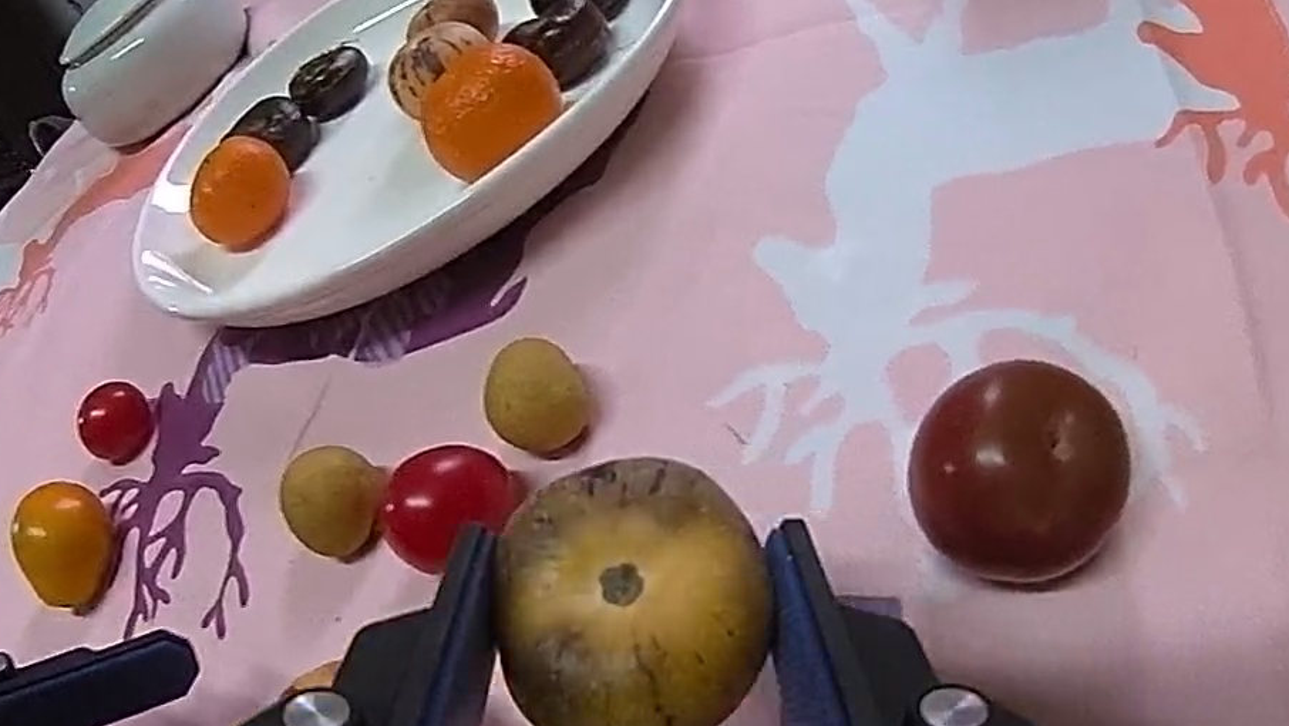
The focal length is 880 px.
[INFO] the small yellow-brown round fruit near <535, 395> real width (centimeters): 2.9
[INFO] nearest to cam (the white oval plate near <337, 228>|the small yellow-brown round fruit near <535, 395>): small yellow-brown round fruit
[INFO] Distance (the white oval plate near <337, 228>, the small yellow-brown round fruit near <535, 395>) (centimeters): 15.1
